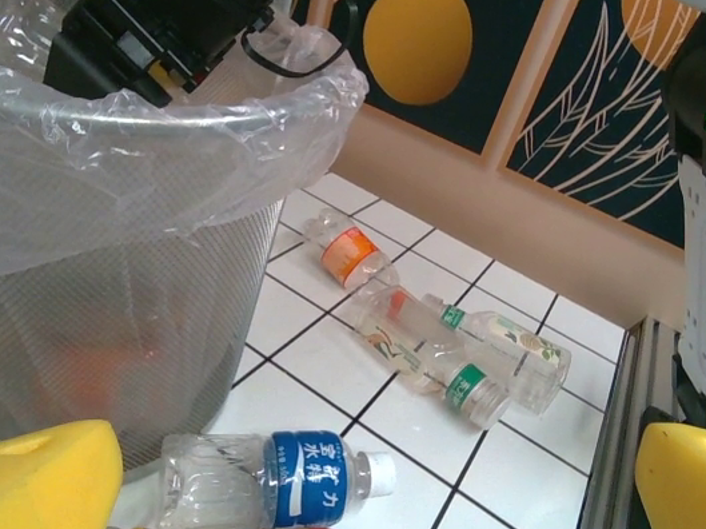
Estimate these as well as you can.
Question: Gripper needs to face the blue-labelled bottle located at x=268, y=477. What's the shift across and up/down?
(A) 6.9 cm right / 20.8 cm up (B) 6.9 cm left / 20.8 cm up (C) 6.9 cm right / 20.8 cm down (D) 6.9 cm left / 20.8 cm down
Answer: (D)

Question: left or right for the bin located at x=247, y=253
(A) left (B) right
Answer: (A)

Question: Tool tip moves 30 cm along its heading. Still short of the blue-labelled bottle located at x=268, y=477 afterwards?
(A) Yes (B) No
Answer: (B)

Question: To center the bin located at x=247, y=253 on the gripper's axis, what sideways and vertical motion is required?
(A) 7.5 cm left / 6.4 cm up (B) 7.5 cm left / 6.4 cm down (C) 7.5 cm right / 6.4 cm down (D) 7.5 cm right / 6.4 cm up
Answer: (B)

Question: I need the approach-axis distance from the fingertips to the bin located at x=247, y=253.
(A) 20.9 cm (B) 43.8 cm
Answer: (A)

